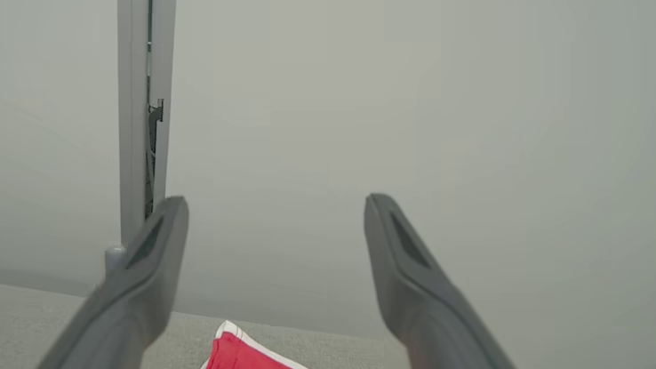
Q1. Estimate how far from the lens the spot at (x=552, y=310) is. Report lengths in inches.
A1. 27.5 inches from the camera.

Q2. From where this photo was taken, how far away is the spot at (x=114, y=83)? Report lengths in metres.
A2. Close to 0.503 metres.

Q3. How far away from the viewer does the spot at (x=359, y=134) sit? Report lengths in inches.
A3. 21.6 inches.

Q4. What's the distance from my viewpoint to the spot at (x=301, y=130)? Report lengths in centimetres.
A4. About 54.4 centimetres.

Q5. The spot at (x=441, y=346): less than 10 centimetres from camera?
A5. Yes.

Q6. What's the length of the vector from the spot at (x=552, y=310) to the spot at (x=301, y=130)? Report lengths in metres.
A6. roughly 0.469 metres

